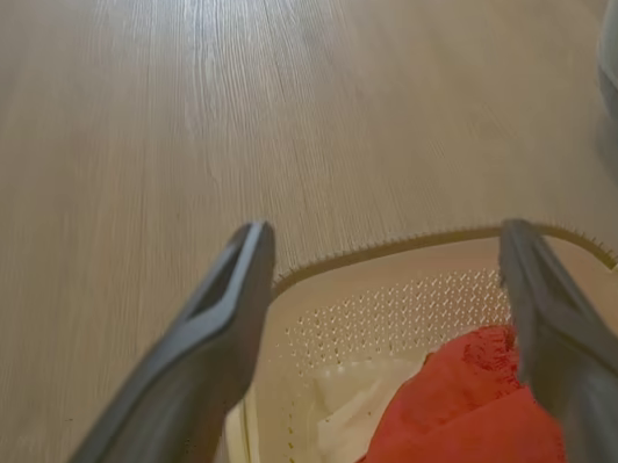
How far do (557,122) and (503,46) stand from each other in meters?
0.185

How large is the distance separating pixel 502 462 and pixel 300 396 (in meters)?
0.170

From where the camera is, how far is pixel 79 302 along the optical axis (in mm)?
626

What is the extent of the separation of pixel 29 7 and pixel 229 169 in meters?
0.541

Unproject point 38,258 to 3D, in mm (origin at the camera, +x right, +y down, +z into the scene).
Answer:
(-284, 26, 664)

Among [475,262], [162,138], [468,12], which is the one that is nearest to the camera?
[475,262]

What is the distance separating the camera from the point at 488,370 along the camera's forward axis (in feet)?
1.452

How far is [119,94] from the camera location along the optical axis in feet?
2.703

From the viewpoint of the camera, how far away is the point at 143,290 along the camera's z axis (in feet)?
2.053

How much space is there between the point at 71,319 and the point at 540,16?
805 mm

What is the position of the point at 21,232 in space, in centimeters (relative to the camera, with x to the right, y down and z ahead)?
(-31.4, -0.1, 69.0)

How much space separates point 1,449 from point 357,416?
305 millimetres

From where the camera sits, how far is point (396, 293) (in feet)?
1.558

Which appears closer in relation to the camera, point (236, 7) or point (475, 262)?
point (475, 262)

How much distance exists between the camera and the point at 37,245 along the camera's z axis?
2.213ft

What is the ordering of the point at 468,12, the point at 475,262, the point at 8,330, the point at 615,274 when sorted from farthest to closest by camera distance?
the point at 468,12 > the point at 8,330 > the point at 475,262 > the point at 615,274

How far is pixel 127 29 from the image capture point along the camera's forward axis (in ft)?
3.030

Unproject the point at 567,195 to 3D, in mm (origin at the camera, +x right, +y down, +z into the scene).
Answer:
(308, -41, 647)

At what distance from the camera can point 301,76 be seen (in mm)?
823

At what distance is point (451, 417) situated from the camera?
1.394 ft

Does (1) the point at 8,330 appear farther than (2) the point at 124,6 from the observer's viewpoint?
No

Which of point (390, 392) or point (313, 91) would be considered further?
point (313, 91)

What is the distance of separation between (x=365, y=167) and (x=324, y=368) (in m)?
0.280
